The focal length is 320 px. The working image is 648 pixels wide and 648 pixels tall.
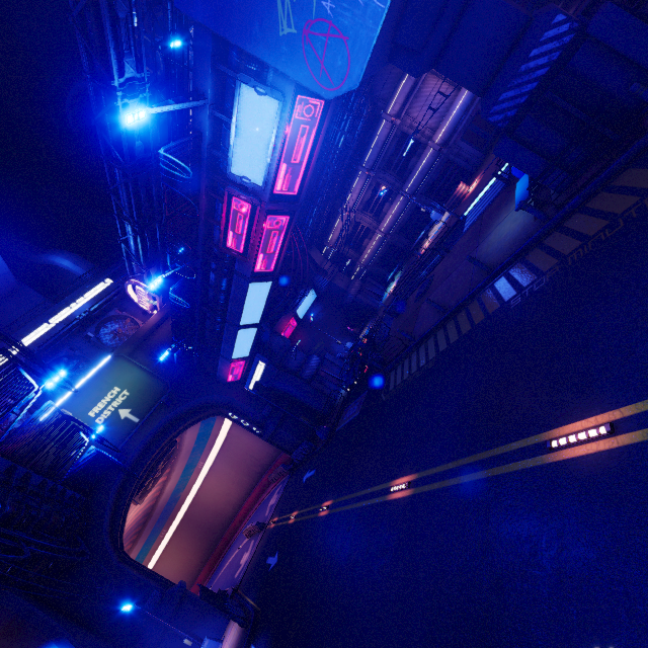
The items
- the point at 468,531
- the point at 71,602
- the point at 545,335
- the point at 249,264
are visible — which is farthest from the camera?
the point at 71,602

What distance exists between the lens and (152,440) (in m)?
27.5

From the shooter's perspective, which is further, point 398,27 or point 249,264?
point 249,264

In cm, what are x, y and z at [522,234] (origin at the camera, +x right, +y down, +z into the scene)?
(743, -335, 1210)

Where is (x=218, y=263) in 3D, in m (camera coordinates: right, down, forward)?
(-5.81, -3.31, 17.80)

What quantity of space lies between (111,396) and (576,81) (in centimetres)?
3146

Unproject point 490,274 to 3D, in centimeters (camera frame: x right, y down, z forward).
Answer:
(659, -194, 1281)

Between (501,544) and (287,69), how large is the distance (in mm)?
13179

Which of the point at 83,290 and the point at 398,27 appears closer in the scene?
the point at 398,27

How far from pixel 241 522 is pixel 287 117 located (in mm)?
48905

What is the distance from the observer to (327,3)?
8.42 meters

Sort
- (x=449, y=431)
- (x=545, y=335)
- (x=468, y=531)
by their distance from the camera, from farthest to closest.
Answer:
(x=449, y=431)
(x=545, y=335)
(x=468, y=531)

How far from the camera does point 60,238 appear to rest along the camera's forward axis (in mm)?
48656

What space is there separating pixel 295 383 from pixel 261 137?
20.9 metres

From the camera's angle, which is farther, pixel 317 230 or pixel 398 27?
pixel 317 230

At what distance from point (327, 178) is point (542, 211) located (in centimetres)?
1678

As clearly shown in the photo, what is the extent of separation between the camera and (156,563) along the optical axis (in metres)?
47.3

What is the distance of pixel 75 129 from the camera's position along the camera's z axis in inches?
1640

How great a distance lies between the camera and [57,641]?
15.3 meters

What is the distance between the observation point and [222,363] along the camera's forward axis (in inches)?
1048

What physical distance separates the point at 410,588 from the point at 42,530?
17455 millimetres

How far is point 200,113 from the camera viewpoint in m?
12.1

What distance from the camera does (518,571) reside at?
17.8ft
